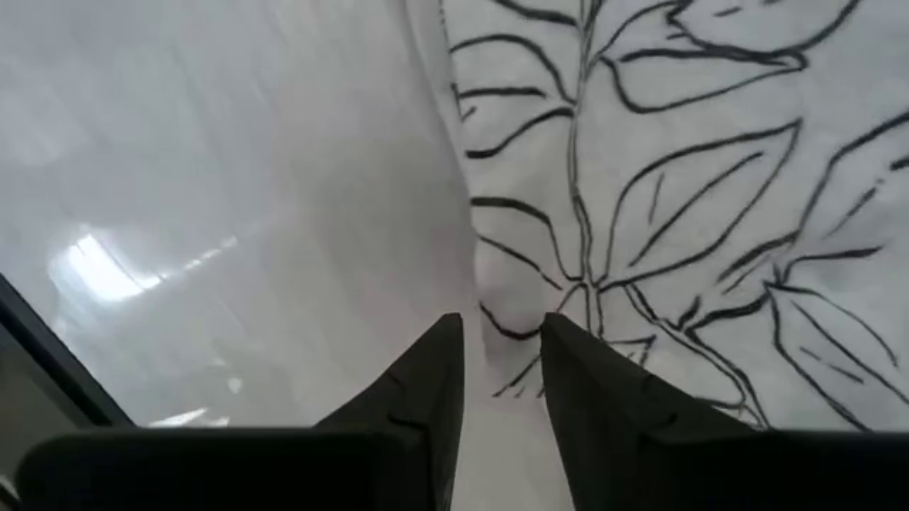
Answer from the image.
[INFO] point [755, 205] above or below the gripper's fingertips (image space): above
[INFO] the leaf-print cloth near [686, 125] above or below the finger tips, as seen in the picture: above
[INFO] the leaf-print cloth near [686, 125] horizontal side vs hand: right
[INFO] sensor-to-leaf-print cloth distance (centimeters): 11
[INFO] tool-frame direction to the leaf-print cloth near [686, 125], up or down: up
